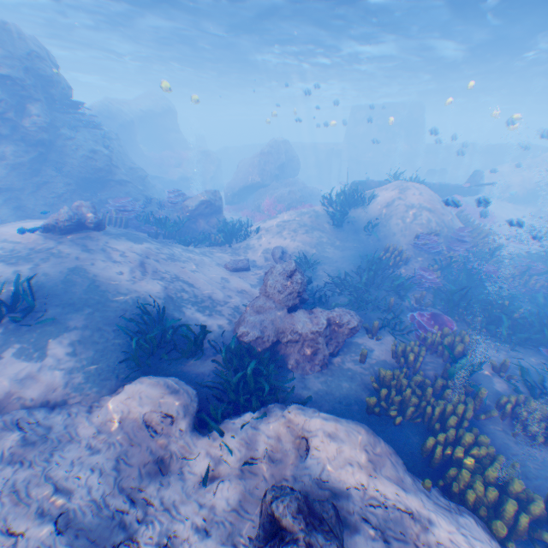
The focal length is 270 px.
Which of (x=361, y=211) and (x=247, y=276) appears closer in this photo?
(x=247, y=276)

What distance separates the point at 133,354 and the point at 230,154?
41326 mm

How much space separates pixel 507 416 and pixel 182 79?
1751 inches

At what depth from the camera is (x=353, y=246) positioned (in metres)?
13.4

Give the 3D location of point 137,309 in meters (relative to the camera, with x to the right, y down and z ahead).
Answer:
(-3.77, 0.98, 7.57)

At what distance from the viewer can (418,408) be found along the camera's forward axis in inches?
239

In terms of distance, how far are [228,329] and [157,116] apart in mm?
30852

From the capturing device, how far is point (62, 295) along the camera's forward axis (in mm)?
7023

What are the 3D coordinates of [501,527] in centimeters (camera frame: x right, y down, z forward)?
(314, 351, 378)

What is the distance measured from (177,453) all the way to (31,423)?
8.46 feet

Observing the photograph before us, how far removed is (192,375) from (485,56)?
106 feet

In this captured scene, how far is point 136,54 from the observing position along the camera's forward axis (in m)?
26.2

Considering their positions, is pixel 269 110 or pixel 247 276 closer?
pixel 247 276

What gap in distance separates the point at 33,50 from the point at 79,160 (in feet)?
15.7

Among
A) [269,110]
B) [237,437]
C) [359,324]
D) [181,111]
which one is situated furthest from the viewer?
[181,111]

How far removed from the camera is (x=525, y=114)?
5131cm

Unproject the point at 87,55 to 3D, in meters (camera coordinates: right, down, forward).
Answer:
(-18.51, -21.74, 27.23)

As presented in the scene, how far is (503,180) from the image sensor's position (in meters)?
26.5

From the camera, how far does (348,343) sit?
826cm

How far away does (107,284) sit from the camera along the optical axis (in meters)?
7.77

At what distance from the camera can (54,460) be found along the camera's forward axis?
427cm

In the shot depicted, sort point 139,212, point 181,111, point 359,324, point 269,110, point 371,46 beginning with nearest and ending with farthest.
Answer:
point 359,324, point 139,212, point 371,46, point 269,110, point 181,111
